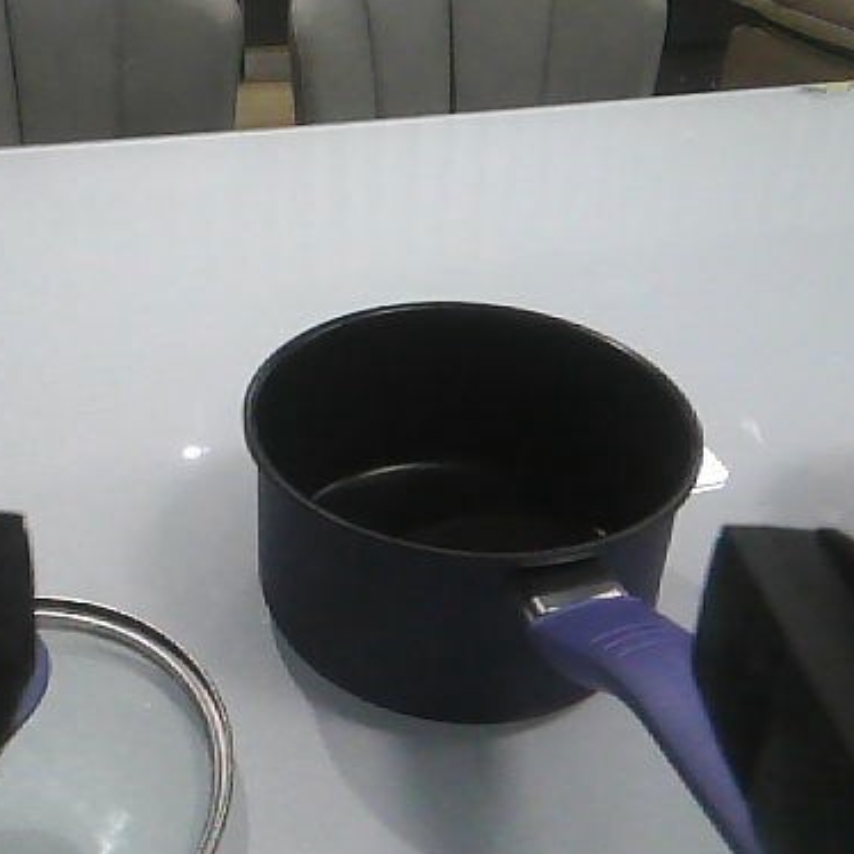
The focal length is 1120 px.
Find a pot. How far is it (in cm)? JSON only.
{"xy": [478, 469], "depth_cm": 51.4}
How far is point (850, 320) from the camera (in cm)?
67.6
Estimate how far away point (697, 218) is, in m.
0.803
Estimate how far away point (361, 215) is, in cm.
78.7
